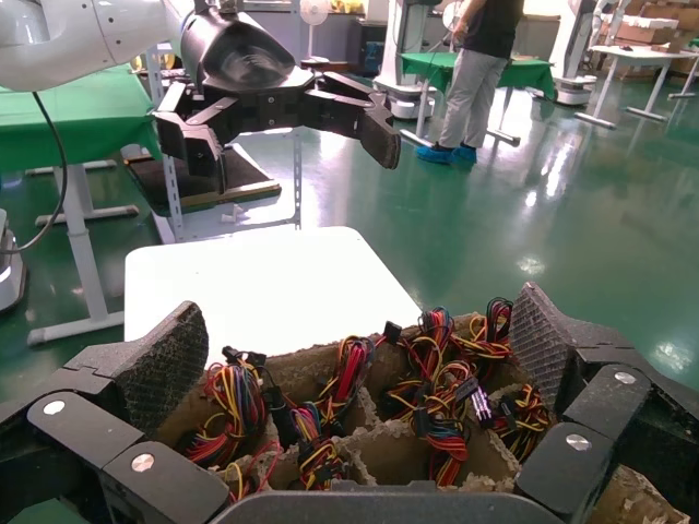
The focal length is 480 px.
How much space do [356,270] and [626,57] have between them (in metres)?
4.37

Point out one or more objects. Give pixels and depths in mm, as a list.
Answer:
- cardboard carton (294,371): 462 mm

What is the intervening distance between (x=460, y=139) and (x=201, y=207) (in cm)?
220.5

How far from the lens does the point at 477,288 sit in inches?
85.23

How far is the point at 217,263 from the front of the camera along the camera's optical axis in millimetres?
1043

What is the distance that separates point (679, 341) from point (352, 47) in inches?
155.61

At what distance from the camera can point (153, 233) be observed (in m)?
2.28

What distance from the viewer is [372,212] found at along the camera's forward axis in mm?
2759

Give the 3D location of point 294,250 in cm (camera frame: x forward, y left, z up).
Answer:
(109.5, 12.9, 2.6)

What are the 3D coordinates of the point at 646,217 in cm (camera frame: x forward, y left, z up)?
(285.0, -172.0, 25.7)

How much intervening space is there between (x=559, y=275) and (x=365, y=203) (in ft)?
3.72

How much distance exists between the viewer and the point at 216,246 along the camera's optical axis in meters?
1.11

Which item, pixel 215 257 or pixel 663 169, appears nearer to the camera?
pixel 215 257

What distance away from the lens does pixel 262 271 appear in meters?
1.02

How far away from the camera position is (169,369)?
120 mm

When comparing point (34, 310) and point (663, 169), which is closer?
point (34, 310)

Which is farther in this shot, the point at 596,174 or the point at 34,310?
the point at 596,174

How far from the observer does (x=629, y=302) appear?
214.6 cm
